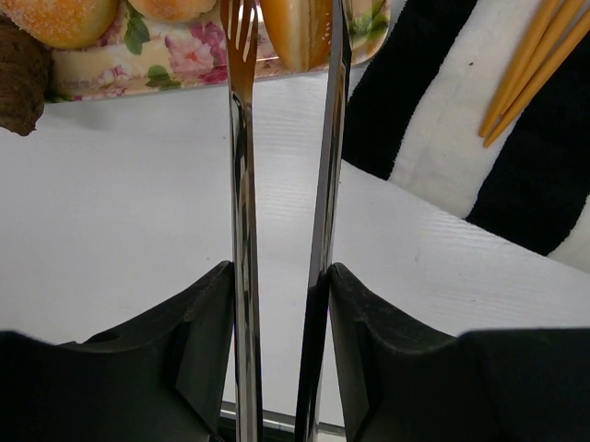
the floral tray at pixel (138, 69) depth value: 25.3 cm
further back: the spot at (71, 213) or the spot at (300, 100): the spot at (71, 213)
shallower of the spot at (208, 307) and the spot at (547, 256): the spot at (208, 307)
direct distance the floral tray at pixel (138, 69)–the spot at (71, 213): 14.5 cm
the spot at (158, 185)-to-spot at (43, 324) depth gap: 8.7 cm
